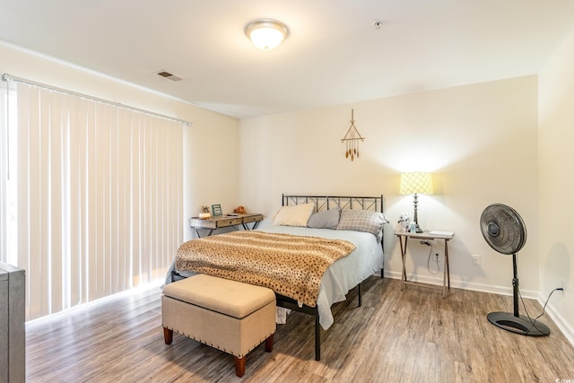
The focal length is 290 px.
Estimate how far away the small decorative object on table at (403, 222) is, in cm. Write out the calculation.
Opposite edges: (404, 212), (402, 231)
Actual span ≈ 24.8 cm
Apparent span = sqrt((404 - 402)^2 + (231 - 212)^2) = 19 px
Distance from the camera = focal length * actual span / apparent span = 290 * 24.8 / 19 = 378.5 cm
